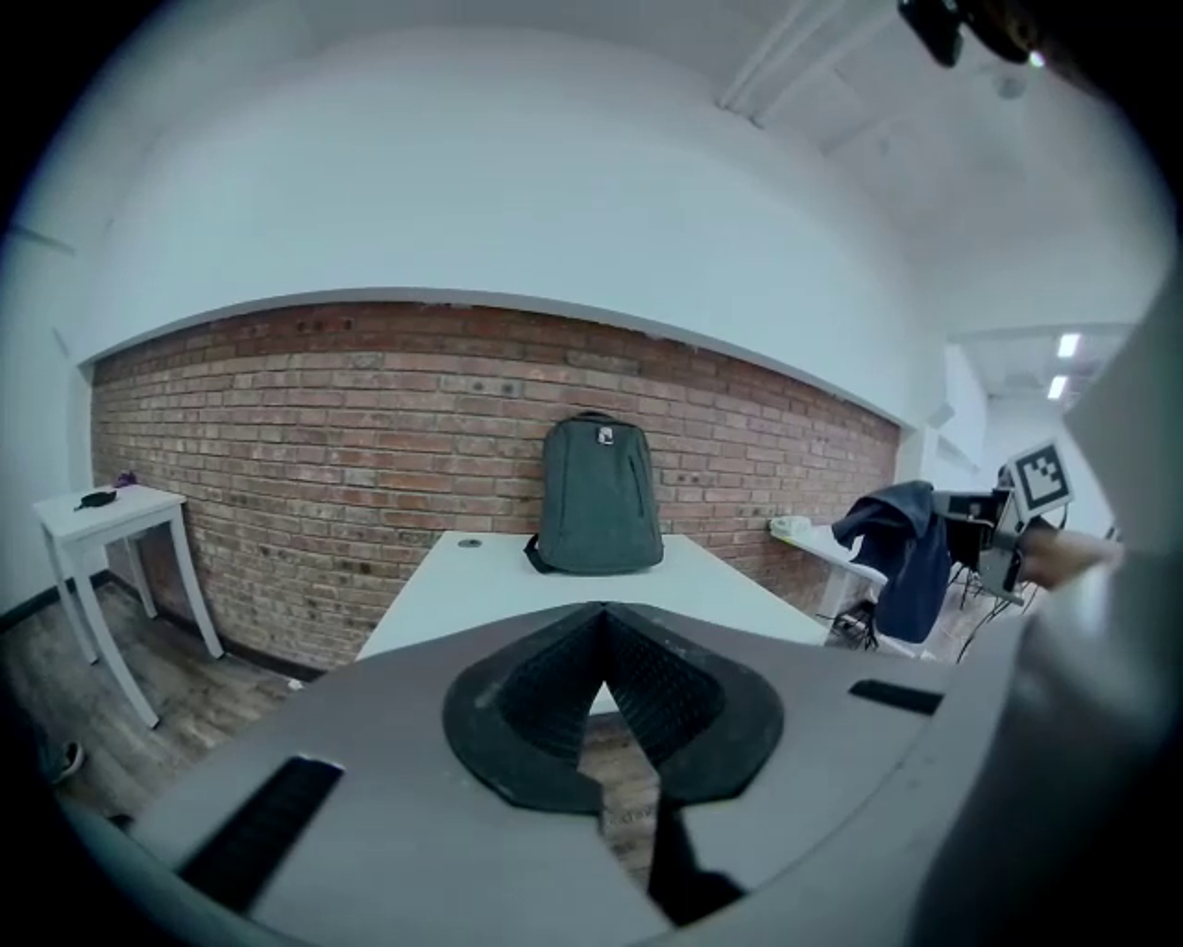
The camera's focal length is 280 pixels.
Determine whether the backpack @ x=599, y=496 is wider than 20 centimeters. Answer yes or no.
Yes.
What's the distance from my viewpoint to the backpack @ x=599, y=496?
0.620 meters.
